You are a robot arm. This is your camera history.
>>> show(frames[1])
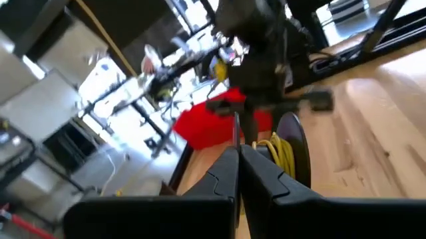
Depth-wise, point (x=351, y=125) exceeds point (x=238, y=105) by 8.6 cm.
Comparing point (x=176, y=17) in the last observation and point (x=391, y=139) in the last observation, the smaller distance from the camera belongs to point (x=391, y=139) in the last observation.
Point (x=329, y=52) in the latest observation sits 65.9 cm from the camera.
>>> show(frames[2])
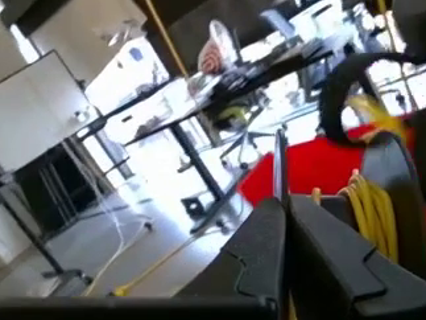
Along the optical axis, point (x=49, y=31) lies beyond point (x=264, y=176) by 364.3 cm.
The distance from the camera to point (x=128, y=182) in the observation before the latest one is 282.3 cm.
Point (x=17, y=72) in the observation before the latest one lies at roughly 354.5 cm from the camera.
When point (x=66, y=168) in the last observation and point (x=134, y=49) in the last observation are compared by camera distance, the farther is point (x=66, y=168) in the last observation.
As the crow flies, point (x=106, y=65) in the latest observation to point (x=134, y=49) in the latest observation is 40.1 cm.
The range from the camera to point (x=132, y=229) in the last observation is 391.9 cm.
